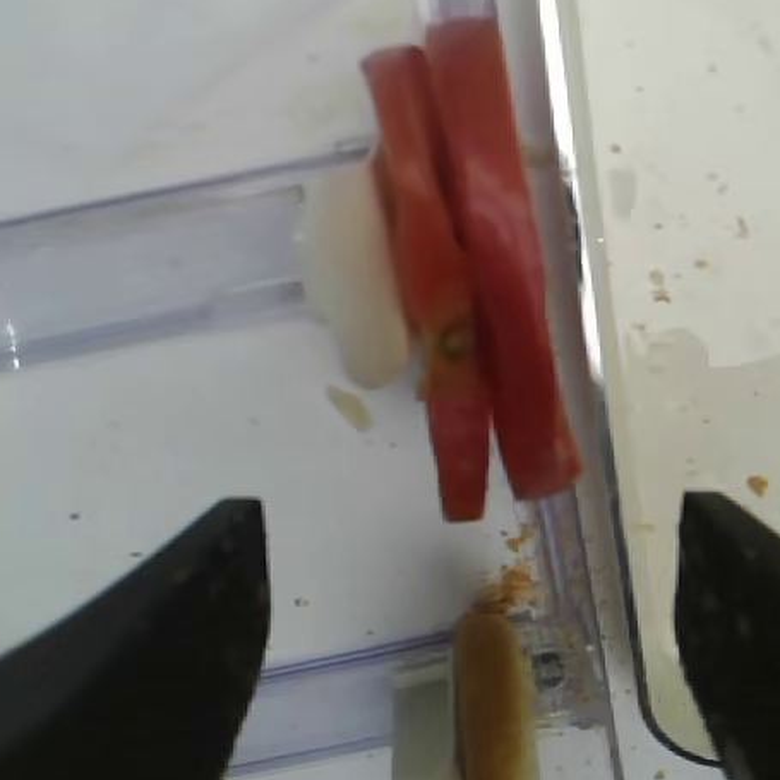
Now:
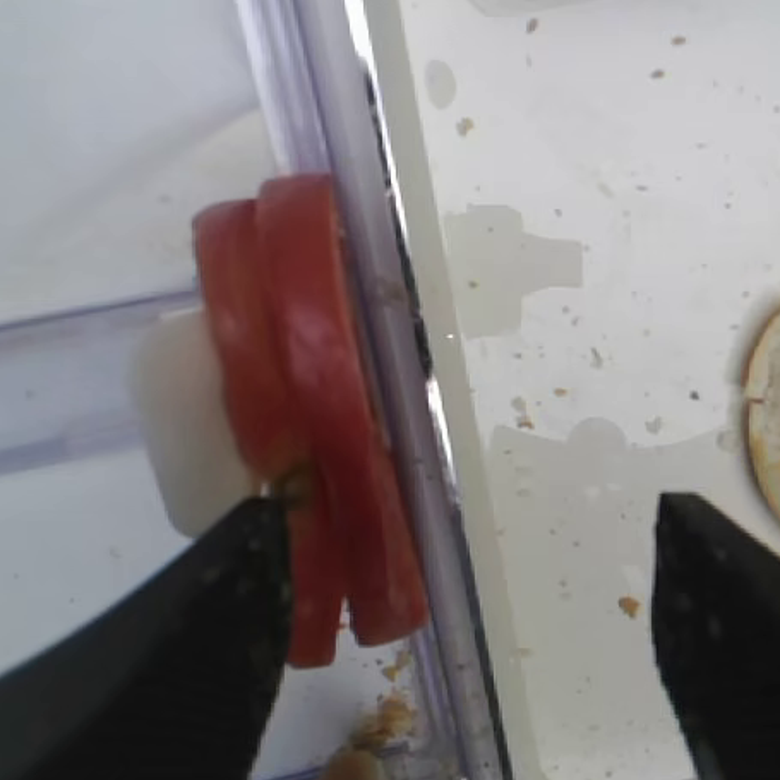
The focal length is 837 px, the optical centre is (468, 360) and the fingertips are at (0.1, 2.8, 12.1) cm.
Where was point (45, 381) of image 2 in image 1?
[191, 250]
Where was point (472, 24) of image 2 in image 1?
out of view
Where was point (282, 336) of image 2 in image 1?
[457, 181]
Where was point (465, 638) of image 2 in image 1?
[591, 512]
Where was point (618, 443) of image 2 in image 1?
[757, 318]
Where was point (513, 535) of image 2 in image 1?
[642, 413]
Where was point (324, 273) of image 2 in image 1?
[501, 115]
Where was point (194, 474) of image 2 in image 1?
[362, 325]
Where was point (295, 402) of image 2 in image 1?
[468, 249]
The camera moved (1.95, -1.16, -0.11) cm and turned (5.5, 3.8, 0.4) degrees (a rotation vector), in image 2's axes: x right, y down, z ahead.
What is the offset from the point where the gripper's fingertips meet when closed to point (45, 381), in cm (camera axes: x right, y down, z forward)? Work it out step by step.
Match in image 1: (191, 250)
Lens distortion: small
Without the rotation = (191, 250) rotated by (-5.5, -3.8, -0.4) degrees = (130, 331)
Disparity in x = 130 - 45 = 85 px
Pixels from centre = 130 - 468 = -338 px
Depth = (focal length * move right - pixels from centre * move ahead) / disparity = (837 * 1.95 - (-338) * (-0.11)) / 85 = (1632.15 - 37.18) / 85 = 1594.97 / 85 = 18.8 cm
Right of the camera ≈ -9.3 cm
Down from the camera ≈ 0.5 cm
Offset = (right, down, depth) - fingertips = (-9.3, 0.5, 18.8) - (0.1, 2.8, 12.1) = (-9.4, -2.3, 6.7) cm
Between the fingers? no
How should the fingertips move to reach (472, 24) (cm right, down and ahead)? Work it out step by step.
Match in image 1: out of view, so can't triangulate
Depth ≈ 18.0 cm
Right of the camera = (x - centre x) * depth / focal length = (472 - 468) * 18.0 / 837 = 0.1 cm
Down from the camera = (y - centre y) * depth / focal length = (24 - 360) * 18.0 / 837 = -7.2 cm
Offset = (right, down, depth) - fingertips = (0.1, -7.2, 18.0) - (0.1, 2.8, 12.1) = (0.0, -10.0, 5.9) cm
Between the fingers? no
